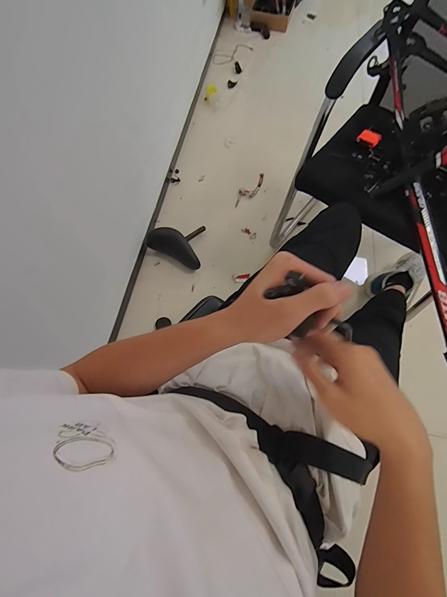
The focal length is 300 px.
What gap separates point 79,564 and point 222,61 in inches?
87.95

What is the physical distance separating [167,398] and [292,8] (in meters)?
2.618

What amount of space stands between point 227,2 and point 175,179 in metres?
1.474

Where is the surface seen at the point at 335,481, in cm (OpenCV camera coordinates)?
(13.1, 21.5, 35.7)

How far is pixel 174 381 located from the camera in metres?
0.429

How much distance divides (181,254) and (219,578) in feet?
3.401

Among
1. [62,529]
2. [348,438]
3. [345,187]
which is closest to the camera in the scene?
[62,529]

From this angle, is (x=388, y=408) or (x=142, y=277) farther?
(x=142, y=277)

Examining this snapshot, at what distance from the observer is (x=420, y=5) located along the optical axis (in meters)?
0.730

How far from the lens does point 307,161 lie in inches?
32.61

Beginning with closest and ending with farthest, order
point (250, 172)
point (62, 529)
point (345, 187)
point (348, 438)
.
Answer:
point (62, 529), point (348, 438), point (345, 187), point (250, 172)

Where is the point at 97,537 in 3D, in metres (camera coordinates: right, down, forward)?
(-0.079, 0.149, 0.190)

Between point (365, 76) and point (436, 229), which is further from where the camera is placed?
point (365, 76)

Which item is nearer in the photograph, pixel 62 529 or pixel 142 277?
pixel 62 529

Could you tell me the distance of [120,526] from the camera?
201mm

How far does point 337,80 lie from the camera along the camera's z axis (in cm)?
69.8

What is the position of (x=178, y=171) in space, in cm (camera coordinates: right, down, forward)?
(-20.5, -58.4, 140.0)

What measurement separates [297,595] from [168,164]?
1386mm

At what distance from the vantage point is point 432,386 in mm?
1026

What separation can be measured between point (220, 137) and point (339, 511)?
1.584 m

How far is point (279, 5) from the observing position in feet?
6.471

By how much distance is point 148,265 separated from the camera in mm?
1200

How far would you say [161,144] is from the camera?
4.234 ft
